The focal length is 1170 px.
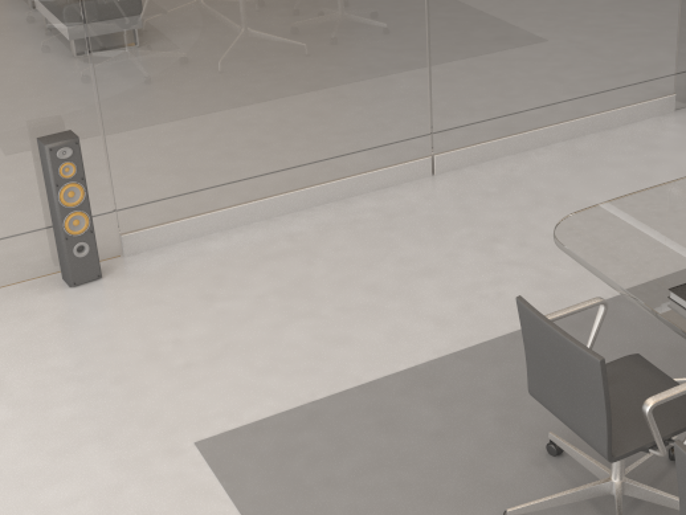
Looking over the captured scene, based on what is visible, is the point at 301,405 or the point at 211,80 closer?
the point at 301,405

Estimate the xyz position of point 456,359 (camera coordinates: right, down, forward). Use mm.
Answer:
(459, 411, 4761)

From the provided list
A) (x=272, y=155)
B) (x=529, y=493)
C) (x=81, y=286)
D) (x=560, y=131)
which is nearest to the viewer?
(x=529, y=493)

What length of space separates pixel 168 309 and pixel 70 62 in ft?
3.82

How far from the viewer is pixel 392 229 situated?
5.83 metres

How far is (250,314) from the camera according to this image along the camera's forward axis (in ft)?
17.0

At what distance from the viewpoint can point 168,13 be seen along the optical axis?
5344mm

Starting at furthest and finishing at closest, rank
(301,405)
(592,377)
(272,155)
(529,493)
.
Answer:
(272,155) > (301,405) > (529,493) > (592,377)

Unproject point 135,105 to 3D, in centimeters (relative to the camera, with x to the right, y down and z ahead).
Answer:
(-94, -70, 546)

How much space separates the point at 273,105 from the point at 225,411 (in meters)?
1.79

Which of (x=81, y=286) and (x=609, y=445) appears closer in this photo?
(x=609, y=445)

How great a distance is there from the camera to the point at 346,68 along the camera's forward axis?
19.2ft

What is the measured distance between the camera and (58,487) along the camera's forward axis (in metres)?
4.25

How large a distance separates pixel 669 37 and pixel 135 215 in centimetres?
327

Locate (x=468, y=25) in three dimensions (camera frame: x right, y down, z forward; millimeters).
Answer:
(654, -1216, 6075)

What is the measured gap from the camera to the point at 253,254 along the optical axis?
18.6ft

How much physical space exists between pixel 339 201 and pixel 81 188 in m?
1.40

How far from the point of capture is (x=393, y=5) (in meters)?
5.84

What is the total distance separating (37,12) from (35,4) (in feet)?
0.12

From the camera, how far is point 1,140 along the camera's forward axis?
5.27 meters

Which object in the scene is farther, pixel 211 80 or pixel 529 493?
pixel 211 80

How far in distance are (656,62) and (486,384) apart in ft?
9.90

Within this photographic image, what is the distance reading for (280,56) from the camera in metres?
5.68
